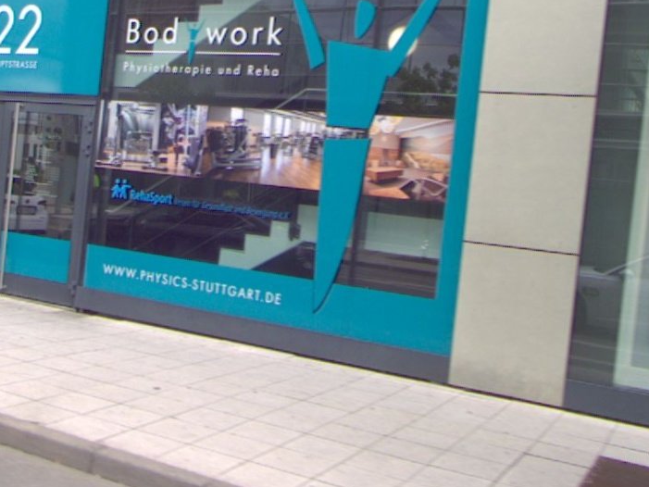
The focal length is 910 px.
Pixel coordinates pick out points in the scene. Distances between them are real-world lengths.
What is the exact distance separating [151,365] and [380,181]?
260cm

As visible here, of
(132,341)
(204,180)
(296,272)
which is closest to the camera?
(132,341)

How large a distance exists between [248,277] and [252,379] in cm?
164

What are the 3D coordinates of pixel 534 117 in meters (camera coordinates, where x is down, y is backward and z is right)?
(-1.01, -7.83, 1.70)

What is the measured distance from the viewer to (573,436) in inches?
273

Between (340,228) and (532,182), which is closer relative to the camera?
(532,182)

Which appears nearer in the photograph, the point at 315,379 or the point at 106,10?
the point at 315,379

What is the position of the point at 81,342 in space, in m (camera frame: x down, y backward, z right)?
(0.86, -8.03, -2.19)

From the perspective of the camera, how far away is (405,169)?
27.2 feet

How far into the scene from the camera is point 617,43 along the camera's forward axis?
769 cm

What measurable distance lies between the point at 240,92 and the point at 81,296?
327 cm

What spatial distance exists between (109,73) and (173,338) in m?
2.95

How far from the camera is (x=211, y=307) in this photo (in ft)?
29.7

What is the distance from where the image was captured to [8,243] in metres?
10.1

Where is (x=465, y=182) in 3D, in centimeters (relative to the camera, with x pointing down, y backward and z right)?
(-51, -811, 118)

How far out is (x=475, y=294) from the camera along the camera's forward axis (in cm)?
800

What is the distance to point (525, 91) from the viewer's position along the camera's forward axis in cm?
785

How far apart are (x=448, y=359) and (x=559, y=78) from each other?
243 centimetres

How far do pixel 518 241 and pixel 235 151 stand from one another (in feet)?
9.30

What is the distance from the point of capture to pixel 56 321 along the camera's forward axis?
904cm

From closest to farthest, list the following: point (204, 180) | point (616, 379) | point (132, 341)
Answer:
point (616, 379) < point (132, 341) < point (204, 180)

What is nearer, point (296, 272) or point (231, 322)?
point (231, 322)

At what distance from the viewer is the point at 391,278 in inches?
585
